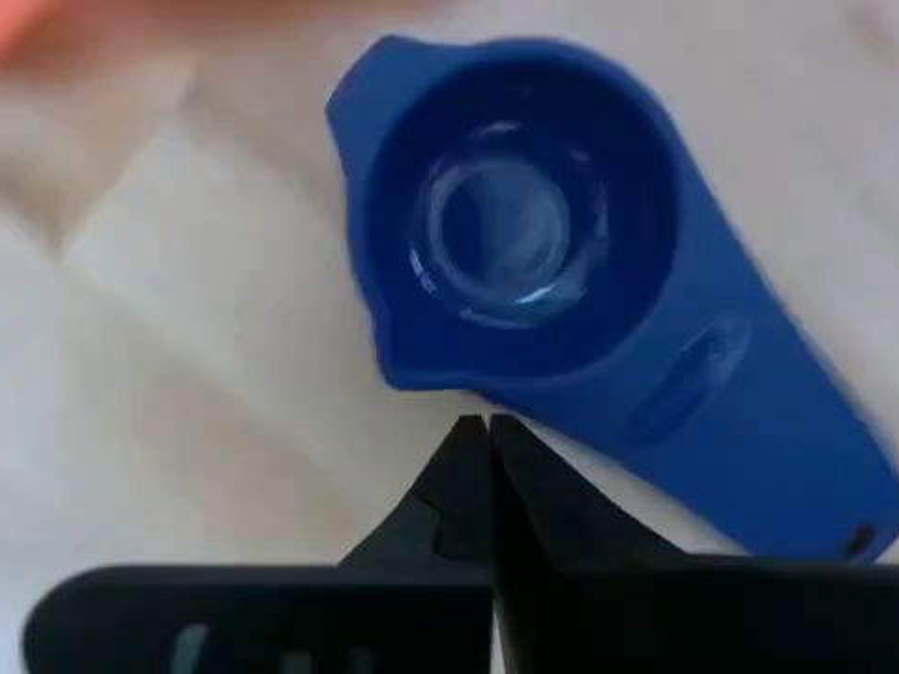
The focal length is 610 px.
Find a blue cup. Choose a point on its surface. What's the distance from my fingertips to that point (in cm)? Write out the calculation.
Where the fingertips would meet: pixel (479, 440), depth ≈ 10.9 cm
Blue cup: pixel (566, 293), depth ≈ 11.4 cm
Forward = object depth - fingertip depth = 11.4 - 10.9 = 0.5 cm
Right of the fingertips ≈ 1.7 cm
Down from the fingertips ≈ -2.7 cm
Distance = √(forward² + right² + down²) = √(0.5² + 1.7² + (-2.7)²) = 3.2 cm
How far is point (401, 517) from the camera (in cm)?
6.9
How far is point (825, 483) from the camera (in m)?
0.118
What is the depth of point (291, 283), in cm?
11.4
